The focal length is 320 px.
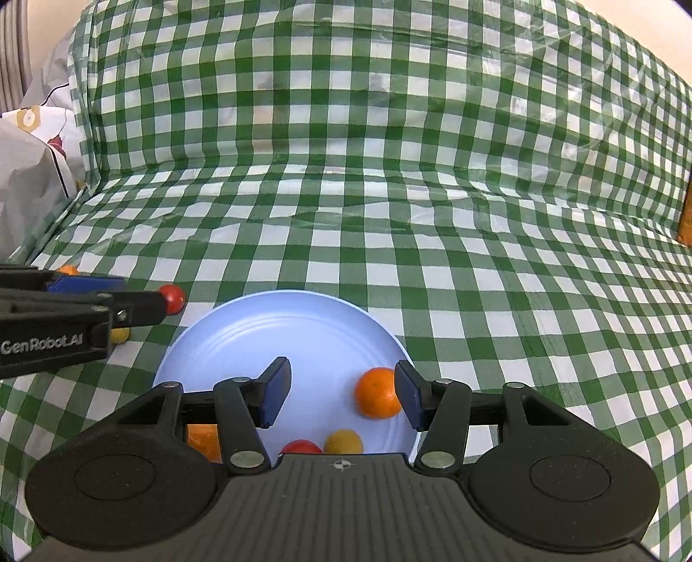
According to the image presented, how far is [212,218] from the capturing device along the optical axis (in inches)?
15.77

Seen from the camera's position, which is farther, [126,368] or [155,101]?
[155,101]

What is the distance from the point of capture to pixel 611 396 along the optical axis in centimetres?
23.4

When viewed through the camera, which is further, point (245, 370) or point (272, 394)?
point (245, 370)

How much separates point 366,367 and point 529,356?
167 mm

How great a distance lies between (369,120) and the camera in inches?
18.51

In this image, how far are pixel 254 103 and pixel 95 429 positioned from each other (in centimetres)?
52.8

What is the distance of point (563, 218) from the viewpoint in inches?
17.77

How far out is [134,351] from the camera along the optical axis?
0.257 metres

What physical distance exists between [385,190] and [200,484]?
1.475 ft

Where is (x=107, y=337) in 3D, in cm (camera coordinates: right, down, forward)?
(-9.6, 2.0, 10.5)

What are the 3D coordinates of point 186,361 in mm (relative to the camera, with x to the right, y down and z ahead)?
(-130, 59, 240)

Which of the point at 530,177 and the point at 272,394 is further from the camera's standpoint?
the point at 530,177

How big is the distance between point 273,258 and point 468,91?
0.412 m

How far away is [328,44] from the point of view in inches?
15.66

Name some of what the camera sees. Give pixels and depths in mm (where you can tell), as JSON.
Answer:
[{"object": "grey patterned bag", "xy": [30, 173]}, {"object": "small yellow fruit", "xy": [119, 334]}, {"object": "light blue plate", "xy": [277, 329], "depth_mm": 278}, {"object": "red tomato", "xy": [301, 446]}]

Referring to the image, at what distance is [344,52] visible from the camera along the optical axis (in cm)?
40.8

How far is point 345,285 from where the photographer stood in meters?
0.327
